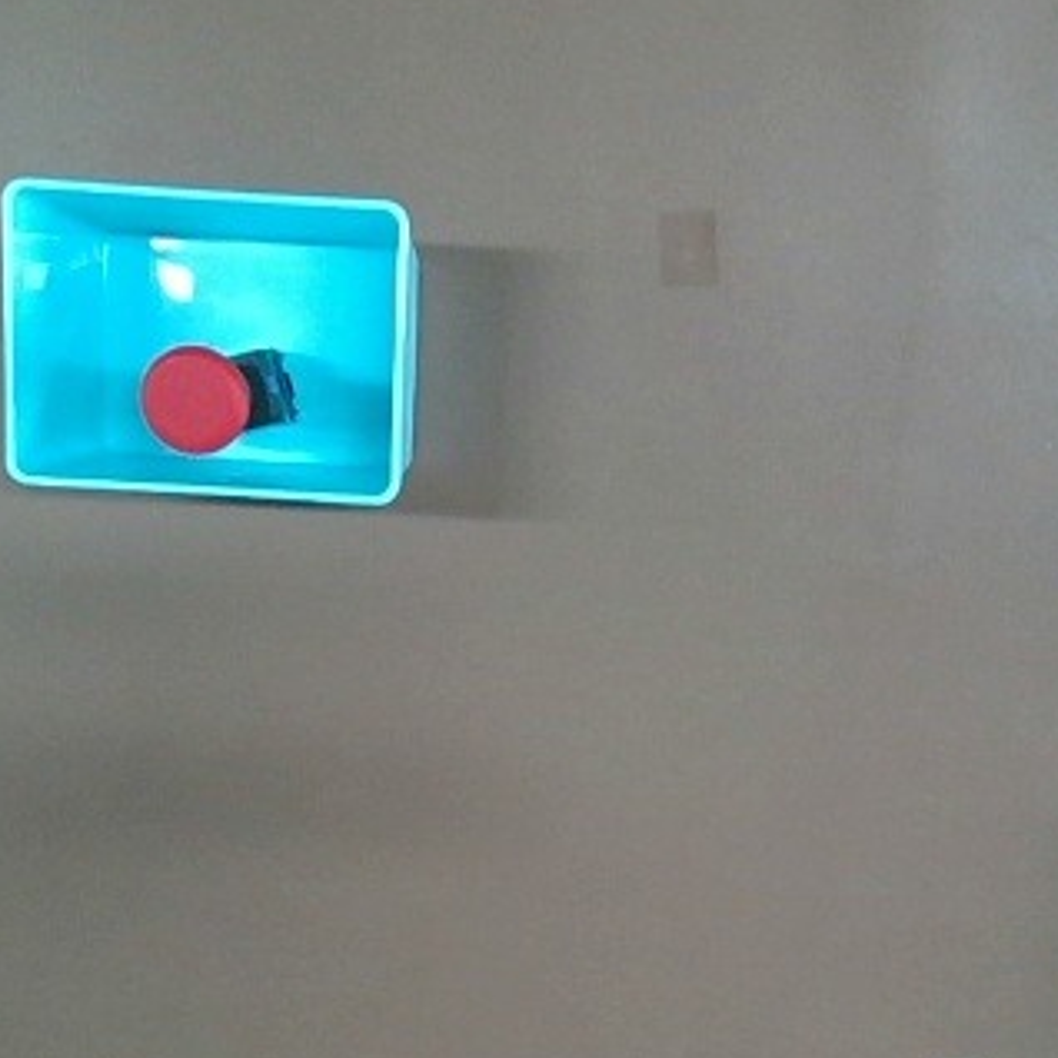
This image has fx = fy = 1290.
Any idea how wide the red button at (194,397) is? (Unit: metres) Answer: 0.038 metres
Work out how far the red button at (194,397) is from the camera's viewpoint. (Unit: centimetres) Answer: 46.2 centimetres
